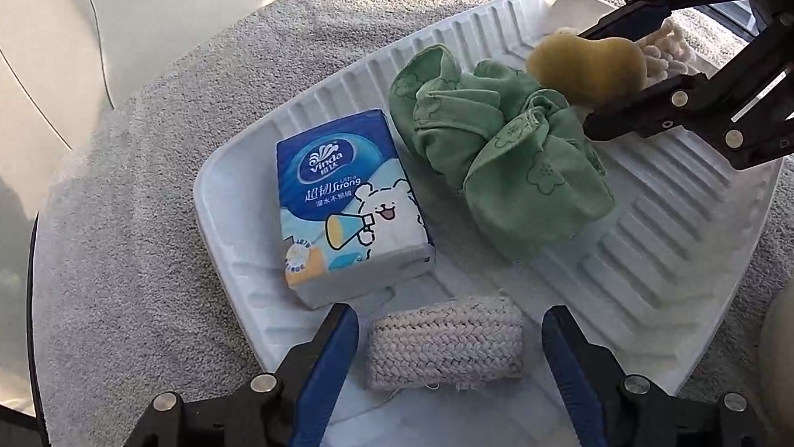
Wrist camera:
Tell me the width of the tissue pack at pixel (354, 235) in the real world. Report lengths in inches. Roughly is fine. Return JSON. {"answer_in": 2}
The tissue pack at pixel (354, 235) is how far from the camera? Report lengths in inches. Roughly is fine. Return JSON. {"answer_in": 5}
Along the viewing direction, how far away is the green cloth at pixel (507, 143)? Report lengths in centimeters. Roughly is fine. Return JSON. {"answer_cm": 12}
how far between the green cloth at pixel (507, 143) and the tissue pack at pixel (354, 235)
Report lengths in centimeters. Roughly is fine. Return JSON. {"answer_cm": 6}
